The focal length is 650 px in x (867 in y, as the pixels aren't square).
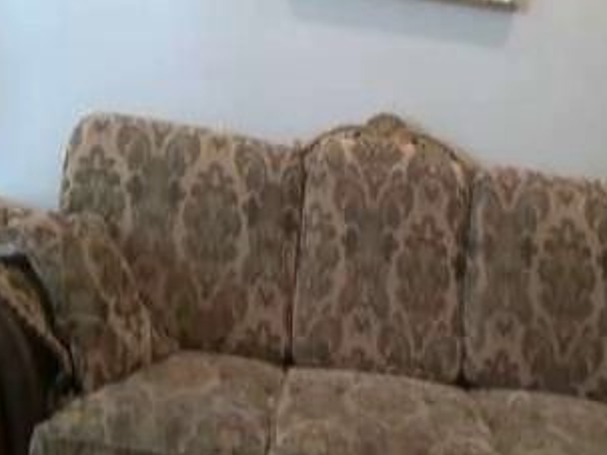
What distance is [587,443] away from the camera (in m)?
1.578

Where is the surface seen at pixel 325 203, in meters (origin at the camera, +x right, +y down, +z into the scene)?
(0.073, -0.054, 2.080)

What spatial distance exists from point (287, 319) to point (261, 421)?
0.499 metres

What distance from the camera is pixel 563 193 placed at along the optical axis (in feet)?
6.693

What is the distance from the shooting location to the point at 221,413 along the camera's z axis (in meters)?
1.542

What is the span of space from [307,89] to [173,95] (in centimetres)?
47.3

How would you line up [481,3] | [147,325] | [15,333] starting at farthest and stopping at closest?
[481,3]
[147,325]
[15,333]

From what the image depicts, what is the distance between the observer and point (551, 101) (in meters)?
2.309

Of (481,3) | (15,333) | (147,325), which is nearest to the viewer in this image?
(15,333)

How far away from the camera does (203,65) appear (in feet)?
7.736

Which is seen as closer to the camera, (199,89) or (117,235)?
(117,235)

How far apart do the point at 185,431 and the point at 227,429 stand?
0.312 feet

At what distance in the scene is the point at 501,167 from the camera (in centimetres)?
211.1

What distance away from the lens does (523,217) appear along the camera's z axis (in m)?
2.027

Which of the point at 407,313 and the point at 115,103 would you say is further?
the point at 115,103

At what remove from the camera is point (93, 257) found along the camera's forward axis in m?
1.739

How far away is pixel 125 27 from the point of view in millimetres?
2361

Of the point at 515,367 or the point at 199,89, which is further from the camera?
the point at 199,89

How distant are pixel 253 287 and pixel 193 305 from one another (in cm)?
19.0

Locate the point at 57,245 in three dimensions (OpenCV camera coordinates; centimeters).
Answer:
(-61.5, 3.7, 166.5)

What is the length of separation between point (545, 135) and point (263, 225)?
41.24 inches

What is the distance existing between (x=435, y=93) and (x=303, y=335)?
823 mm

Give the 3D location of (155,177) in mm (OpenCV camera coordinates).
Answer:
(-457, -113, 2071)
